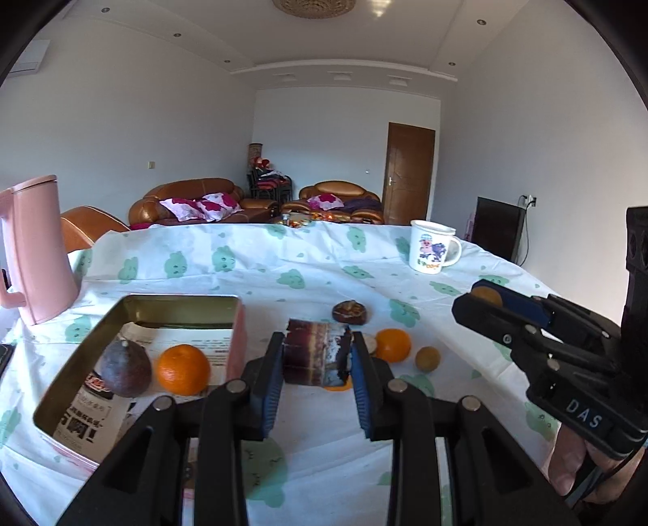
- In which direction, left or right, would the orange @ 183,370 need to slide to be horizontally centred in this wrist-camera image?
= right
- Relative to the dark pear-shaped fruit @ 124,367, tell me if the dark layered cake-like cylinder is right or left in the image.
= right
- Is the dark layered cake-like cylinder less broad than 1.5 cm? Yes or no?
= no
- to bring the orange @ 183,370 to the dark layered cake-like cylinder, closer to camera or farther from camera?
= closer
